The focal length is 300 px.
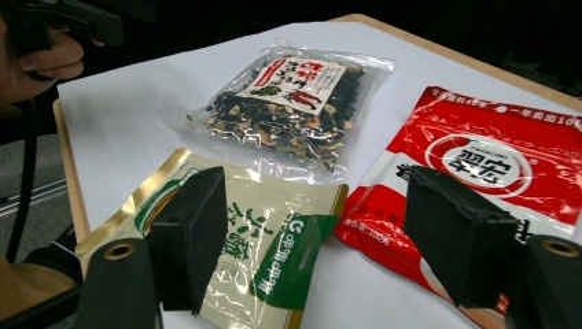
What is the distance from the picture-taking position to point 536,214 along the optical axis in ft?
0.774

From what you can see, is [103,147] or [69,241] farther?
[69,241]

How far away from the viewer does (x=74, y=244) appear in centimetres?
33.9

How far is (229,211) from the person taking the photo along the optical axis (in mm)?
244

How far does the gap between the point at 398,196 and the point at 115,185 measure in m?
0.255

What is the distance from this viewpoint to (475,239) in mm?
65

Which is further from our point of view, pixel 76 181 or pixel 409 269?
pixel 76 181

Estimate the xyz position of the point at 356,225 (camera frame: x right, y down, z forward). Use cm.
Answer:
(5.0, 4.5, 22.3)

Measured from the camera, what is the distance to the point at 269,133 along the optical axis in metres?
0.298

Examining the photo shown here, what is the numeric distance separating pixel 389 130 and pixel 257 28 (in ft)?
3.099

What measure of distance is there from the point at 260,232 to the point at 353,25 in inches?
18.55

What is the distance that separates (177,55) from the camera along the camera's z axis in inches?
18.45

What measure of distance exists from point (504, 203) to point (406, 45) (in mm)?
333

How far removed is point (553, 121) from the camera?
266 mm

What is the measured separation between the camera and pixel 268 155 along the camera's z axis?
0.286 m

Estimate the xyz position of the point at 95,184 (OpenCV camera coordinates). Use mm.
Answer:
(-185, 18, 281)

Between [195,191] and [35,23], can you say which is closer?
[195,191]
